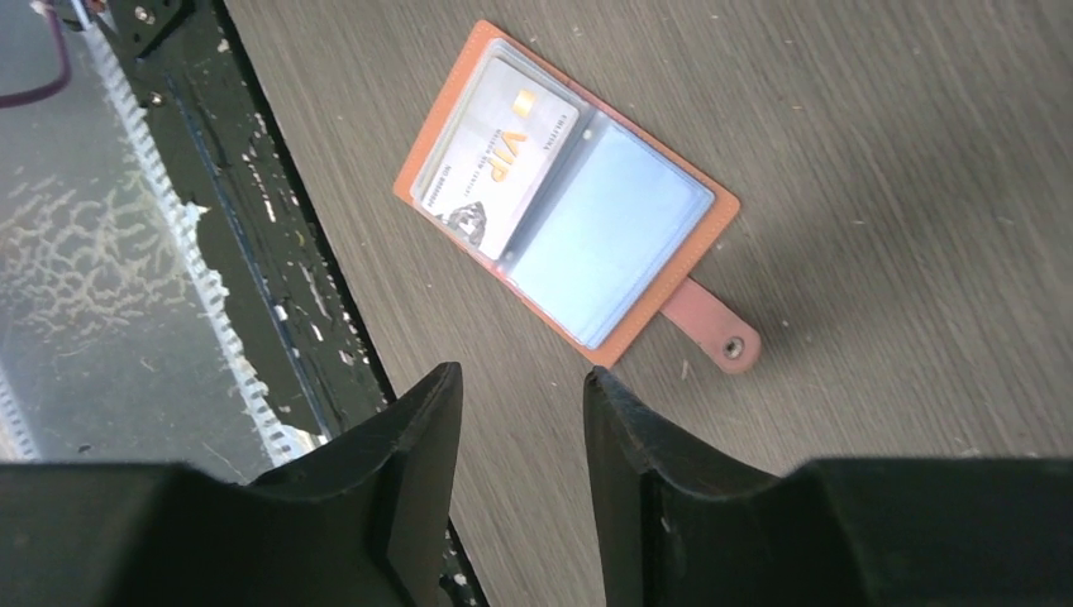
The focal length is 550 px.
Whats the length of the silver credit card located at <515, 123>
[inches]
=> Roughly 3.3 inches at its longest.
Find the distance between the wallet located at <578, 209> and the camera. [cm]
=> 26.5 centimeters or so.
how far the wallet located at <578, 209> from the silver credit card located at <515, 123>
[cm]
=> roughly 5.2 centimeters
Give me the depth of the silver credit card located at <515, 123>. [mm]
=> It's about 265 millimeters away.
